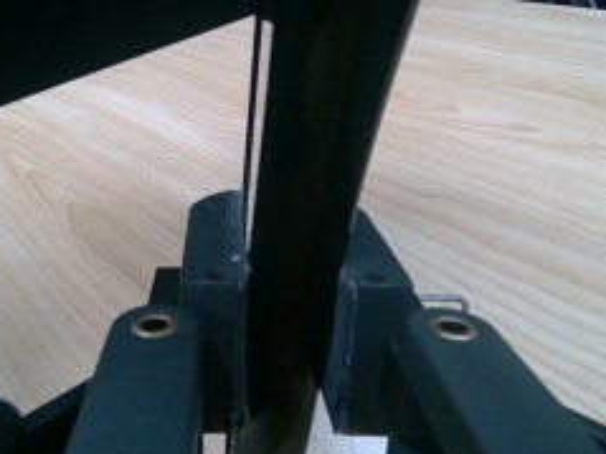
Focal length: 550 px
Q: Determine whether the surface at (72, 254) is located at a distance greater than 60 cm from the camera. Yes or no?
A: No
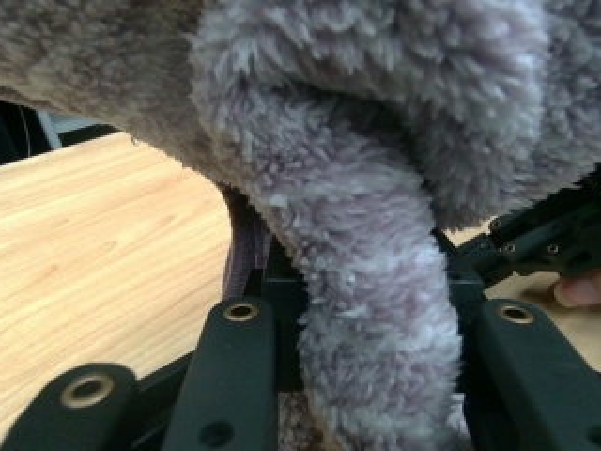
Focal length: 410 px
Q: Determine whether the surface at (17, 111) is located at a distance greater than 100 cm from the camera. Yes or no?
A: Yes
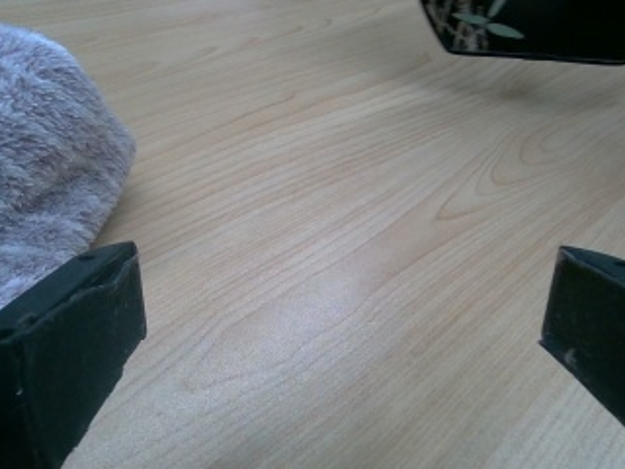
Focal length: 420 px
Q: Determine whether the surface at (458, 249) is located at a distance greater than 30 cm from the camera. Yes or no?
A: No
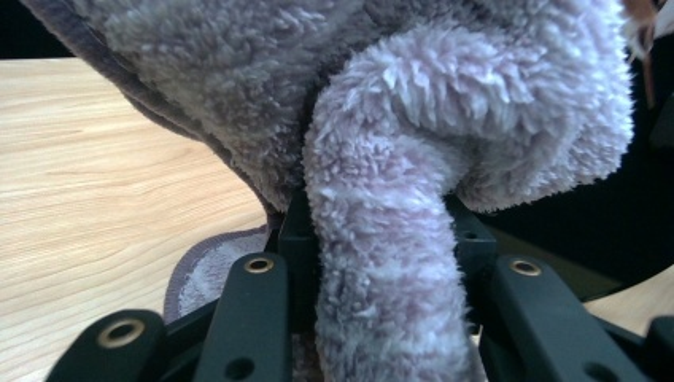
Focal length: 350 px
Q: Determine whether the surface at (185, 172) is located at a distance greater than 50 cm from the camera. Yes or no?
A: No
